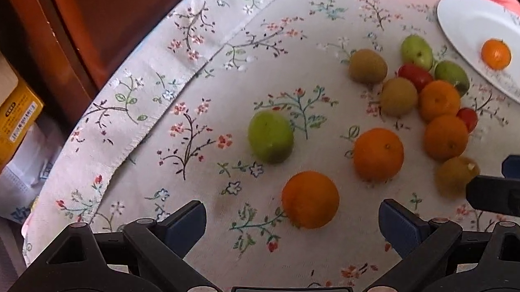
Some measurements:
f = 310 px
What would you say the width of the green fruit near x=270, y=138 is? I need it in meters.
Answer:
0.028
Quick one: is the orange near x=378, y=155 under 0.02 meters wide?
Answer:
nope
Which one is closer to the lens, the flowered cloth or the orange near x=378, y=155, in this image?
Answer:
orange
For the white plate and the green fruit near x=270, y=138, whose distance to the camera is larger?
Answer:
white plate
